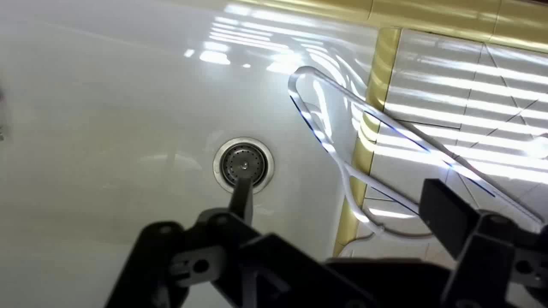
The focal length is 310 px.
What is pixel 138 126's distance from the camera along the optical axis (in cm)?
54.0

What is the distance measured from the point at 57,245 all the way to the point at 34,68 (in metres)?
0.315

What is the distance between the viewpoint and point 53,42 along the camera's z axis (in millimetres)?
491

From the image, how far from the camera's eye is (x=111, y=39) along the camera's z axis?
1.631 ft

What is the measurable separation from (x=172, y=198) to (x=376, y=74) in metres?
0.407

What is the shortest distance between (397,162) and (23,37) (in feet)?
1.921

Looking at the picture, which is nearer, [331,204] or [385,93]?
[385,93]

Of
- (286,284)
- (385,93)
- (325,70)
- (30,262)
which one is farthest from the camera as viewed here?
(30,262)

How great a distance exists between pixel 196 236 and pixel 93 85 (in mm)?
504

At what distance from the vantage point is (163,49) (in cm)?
50.9

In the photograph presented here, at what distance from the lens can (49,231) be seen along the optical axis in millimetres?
570

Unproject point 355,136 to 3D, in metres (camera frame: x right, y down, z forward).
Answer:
(0.107, -0.025, 0.424)

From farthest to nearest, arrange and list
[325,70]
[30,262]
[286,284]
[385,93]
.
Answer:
[30,262]
[325,70]
[385,93]
[286,284]

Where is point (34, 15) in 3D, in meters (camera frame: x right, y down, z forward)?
(-0.367, -0.212, 0.477)

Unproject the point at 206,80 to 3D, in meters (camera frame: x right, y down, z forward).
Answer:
(-0.117, -0.127, 0.530)

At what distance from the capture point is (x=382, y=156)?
15.95 inches

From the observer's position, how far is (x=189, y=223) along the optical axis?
588mm

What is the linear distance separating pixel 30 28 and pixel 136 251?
558 mm

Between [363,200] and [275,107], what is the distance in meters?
0.230

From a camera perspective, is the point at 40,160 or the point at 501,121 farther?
the point at 40,160

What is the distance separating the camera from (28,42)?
48.8 centimetres

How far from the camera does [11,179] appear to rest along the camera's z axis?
54.1 cm
